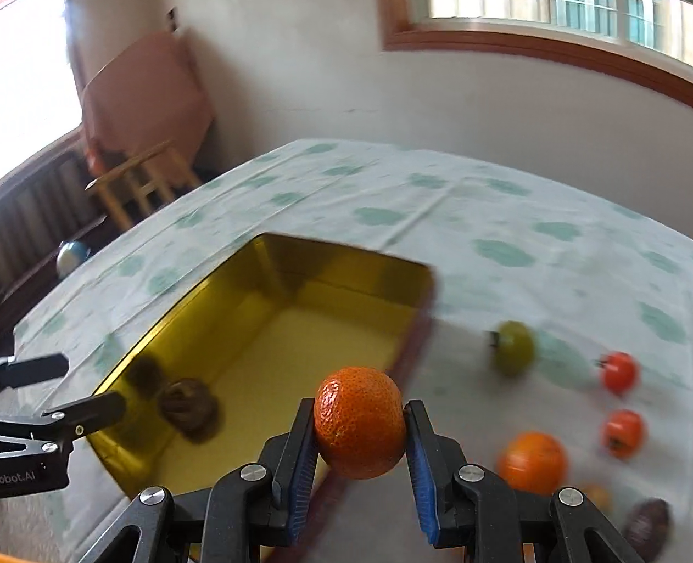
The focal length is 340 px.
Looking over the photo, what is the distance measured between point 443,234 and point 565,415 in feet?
0.77

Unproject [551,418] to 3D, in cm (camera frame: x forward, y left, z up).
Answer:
(18.1, -13.7, -8.8)

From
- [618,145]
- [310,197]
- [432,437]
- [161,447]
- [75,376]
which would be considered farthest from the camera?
[618,145]

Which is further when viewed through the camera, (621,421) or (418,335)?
(418,335)

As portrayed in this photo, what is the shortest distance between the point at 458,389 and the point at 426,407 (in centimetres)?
2.6

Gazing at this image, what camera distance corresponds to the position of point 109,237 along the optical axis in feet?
6.04

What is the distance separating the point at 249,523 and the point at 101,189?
126.1 cm

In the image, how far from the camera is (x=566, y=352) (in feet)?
0.72

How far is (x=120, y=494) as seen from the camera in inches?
6.50

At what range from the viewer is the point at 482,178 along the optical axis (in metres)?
0.49

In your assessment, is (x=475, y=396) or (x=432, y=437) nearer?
(x=432, y=437)

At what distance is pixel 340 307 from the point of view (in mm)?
289

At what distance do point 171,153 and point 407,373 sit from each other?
1.32 metres

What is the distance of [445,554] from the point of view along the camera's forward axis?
5.06 inches

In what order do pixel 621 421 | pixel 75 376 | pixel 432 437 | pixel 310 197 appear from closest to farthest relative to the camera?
pixel 432 437 < pixel 621 421 < pixel 75 376 < pixel 310 197

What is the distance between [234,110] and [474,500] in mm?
2190

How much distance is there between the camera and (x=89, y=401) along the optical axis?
146 mm

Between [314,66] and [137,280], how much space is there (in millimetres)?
1267

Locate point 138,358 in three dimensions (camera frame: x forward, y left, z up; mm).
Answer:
(213, 156, -53)

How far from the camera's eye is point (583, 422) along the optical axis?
0.568ft

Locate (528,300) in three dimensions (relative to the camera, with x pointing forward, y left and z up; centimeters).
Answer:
(27.0, -16.1, -1.3)

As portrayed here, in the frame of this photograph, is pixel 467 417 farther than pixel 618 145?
No

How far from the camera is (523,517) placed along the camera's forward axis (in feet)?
0.18
